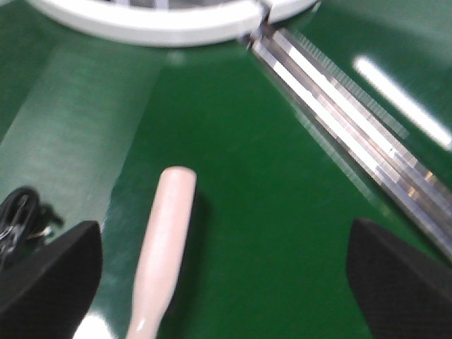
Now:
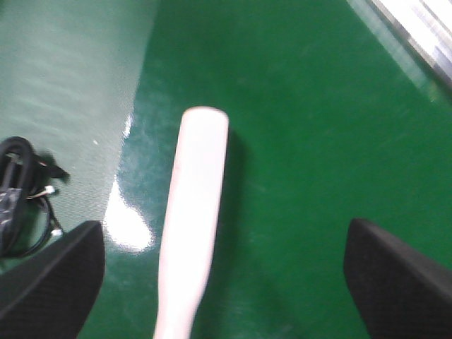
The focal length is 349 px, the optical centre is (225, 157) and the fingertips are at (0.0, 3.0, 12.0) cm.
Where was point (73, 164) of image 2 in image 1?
[68, 213]
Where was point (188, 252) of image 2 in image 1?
[159, 270]
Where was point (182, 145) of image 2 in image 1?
[160, 193]
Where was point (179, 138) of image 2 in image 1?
[158, 190]
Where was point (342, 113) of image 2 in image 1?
[283, 182]
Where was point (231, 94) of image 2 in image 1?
[199, 165]
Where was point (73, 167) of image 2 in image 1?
[67, 215]
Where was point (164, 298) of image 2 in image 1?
[137, 306]
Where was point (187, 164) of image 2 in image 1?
[162, 206]
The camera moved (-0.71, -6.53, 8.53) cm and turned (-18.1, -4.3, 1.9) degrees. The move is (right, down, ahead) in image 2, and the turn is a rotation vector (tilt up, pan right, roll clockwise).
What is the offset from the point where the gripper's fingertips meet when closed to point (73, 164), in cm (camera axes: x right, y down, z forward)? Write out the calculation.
Same point in image 1: (68, 213)
Lens distortion: small
With the camera's turn undone = (68, 213) rotated by (18.1, 4.3, -1.9) degrees = (99, 106)
Parallax in y = 106 - 164 = -58 px
Pixels from centre = 106 - 157 = -51 px
Depth = (focal length * move down - pixels from centre * move ahead) / parallax = (349 * (-6.53) - (-51) * 8.53) / (-58) = (-2278.97 - (-435.03)) / (-58) = -1843.94 / (-58) = 31.8 cm
Right of the camera = (x - centre x) * depth / focal length = (73 - 225) * 31.8 / 349 = -13.8 cm
Down from the camera = (y - centre y) * depth / focal length = (164 - 157) * 31.8 / 349 = 0.6 cm
From the fingertips = (right, down, depth) - fingertips = (-13.8, 0.6, 31.8) - (0.0, 3.0, 12.0) = (-13.8, -2.4, 19.8) cm
Between the fingers? no
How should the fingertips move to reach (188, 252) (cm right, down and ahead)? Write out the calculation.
Same point in image 1: (159, 270)
Lens distortion: small
With the camera's turn undone = (159, 270) rotated by (18.1, 4.3, -1.9) degrees = (190, 157)
Parallax in y = 157 - 252 = -95 px
Pixels from centre = 157 - 157 = 0 px
Depth = (focal length * move down - pixels from centre * move ahead) / parallax = (349 * (-6.53) - 0 * 8.53) / (-95) = (-2278.97 - 0) / (-95) = -2278.97 / (-95) = 24.0 cm
Right of the camera = (x - centre x) * depth / focal length = (188 - 225) * 24.0 / 349 = -2.5 cm
Down from the camera = (y - centre y) * depth / focal length = (252 - 157) * 24.0 / 349 = 6.5 cm
From the fingertips = (right, down, depth) - fingertips = (-2.5, 6.5, 24.0) - (0.0, 3.0, 12.0) = (-2.5, 3.5, 12.0) cm
Between the fingers? no
